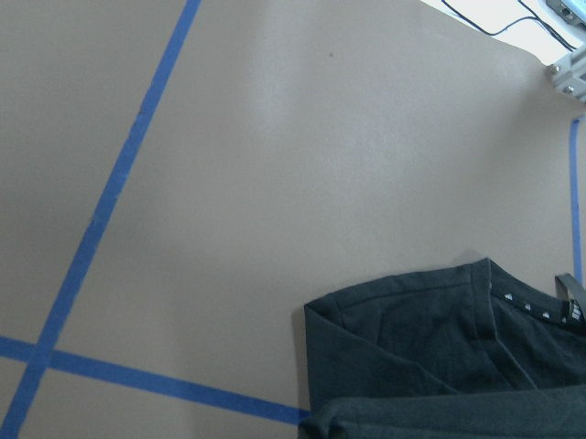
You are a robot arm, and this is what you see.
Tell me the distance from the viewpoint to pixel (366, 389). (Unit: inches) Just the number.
11.3
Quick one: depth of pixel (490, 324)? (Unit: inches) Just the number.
13.2
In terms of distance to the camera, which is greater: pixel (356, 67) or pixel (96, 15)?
pixel (356, 67)
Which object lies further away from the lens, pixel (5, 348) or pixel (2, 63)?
pixel (2, 63)
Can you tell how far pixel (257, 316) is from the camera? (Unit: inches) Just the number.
11.0
